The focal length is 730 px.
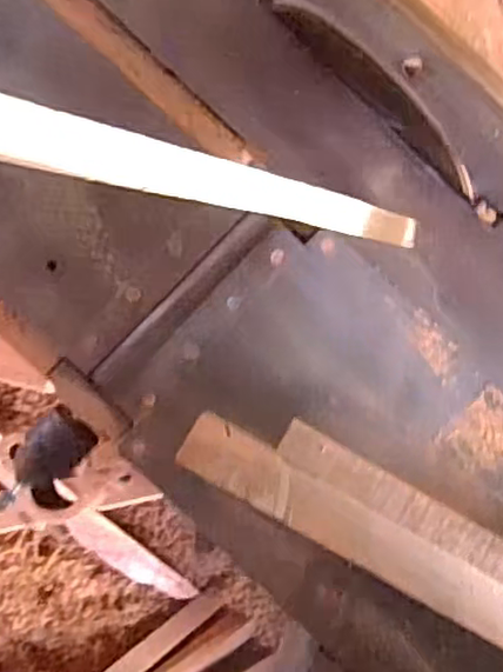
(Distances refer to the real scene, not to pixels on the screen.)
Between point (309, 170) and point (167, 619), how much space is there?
0.871 m

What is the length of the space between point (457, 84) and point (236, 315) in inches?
10.75

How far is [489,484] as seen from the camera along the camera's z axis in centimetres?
59.5

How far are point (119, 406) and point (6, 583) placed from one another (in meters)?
0.629

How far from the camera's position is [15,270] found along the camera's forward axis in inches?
25.76

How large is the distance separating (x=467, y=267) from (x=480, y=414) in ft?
0.414

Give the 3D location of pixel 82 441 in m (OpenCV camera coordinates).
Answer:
(-0.147, 0.096, 0.674)

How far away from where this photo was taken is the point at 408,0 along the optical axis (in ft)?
1.984

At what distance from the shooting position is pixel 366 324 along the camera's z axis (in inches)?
24.29

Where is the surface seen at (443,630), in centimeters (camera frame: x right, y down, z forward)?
(16.7, 25.5, 60.2)

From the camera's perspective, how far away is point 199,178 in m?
0.471

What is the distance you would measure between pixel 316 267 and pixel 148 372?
6.63 inches

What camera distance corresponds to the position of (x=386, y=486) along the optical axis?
576 millimetres

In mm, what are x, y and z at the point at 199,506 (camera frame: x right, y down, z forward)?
(-42, 147, 629)

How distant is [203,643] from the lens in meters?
1.220

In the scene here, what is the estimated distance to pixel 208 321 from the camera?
634mm

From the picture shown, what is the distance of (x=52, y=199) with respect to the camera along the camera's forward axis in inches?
25.26

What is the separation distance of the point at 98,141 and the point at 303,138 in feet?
0.837
